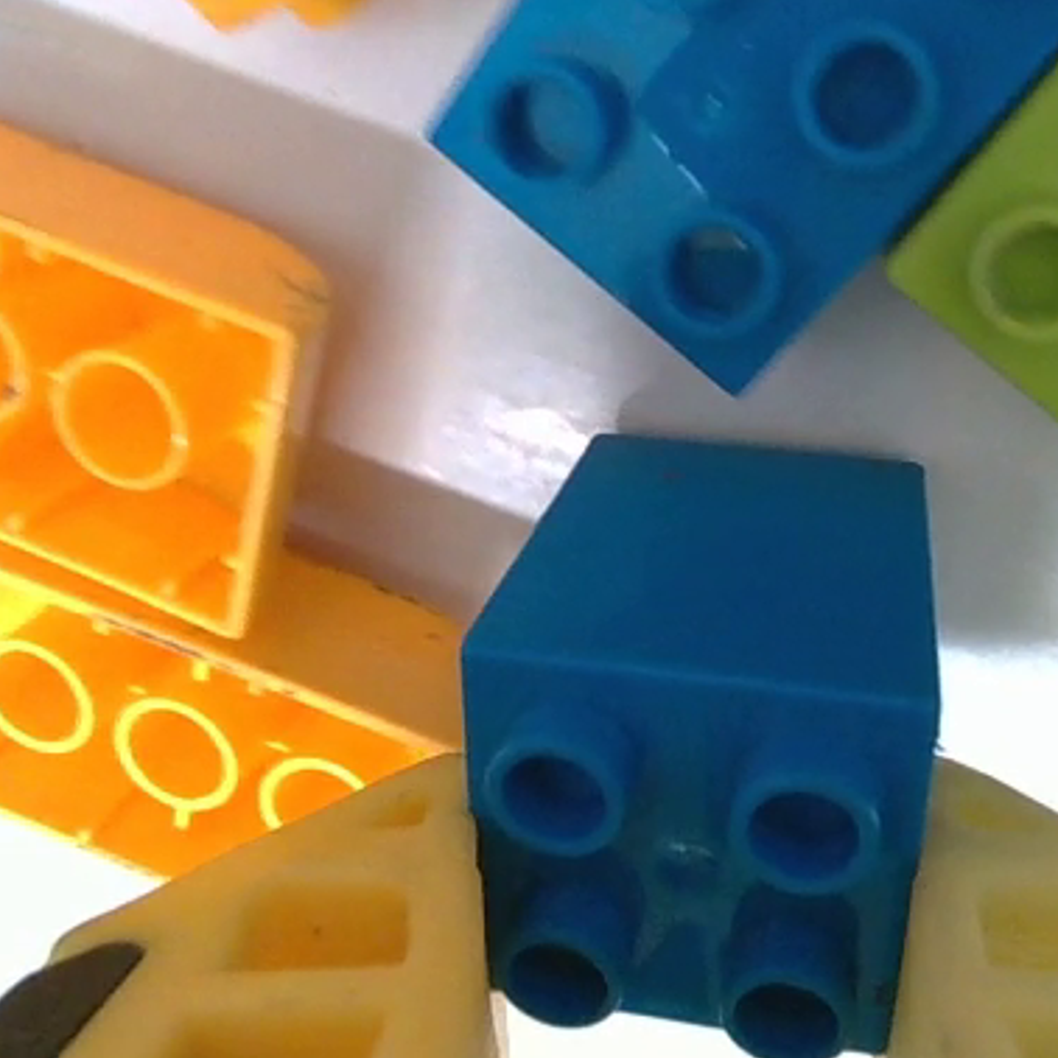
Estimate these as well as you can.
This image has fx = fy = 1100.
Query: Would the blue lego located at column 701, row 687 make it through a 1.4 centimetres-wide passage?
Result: No.
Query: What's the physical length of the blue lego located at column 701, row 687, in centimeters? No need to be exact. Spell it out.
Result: Five centimetres.
